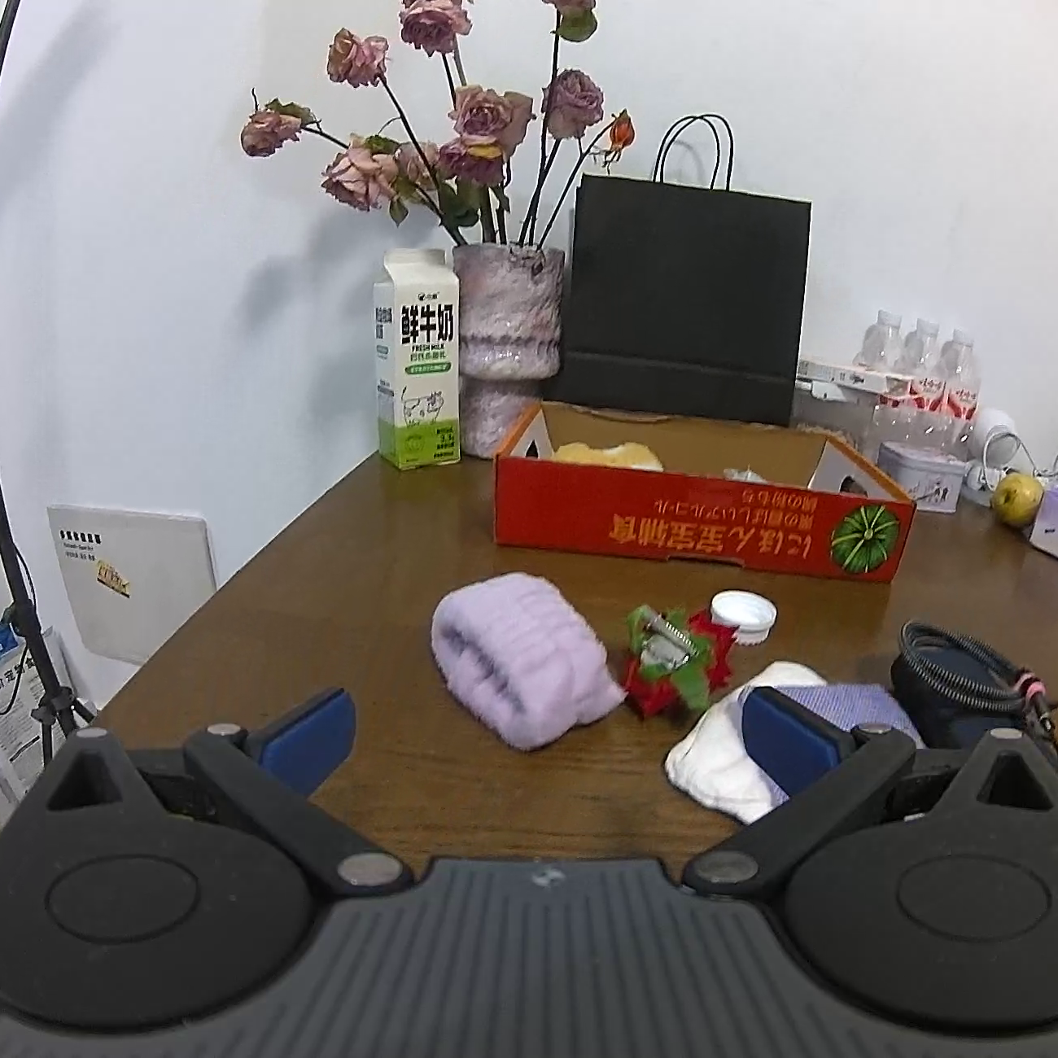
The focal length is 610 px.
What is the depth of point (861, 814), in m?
0.071
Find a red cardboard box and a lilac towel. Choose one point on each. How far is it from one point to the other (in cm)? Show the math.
Red cardboard box: pixel (830, 516), depth ≈ 41.9 cm
Lilac towel: pixel (518, 655), depth ≈ 25.5 cm
Difference across the image ≈ 23.2 cm
Depth difference = 41.9 − 25.5 = 16.4 cm
Distance = √(difference across the image² + depth difference²) = √(23.2² + 16.4²) = 28.4 cm
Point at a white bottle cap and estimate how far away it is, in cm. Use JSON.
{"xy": [754, 622], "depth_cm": 34.7}
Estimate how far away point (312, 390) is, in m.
0.774
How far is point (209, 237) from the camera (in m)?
0.690
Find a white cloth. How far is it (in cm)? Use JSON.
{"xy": [708, 766], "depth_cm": 23.8}
